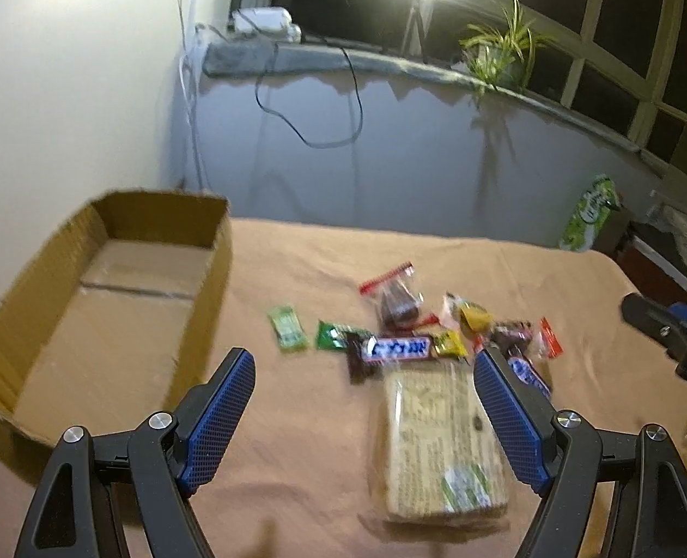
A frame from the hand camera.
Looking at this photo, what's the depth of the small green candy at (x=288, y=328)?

27.1 centimetres.

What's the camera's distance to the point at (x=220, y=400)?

8.3 centimetres.

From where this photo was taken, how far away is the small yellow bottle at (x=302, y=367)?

Small yellow bottle not visible.

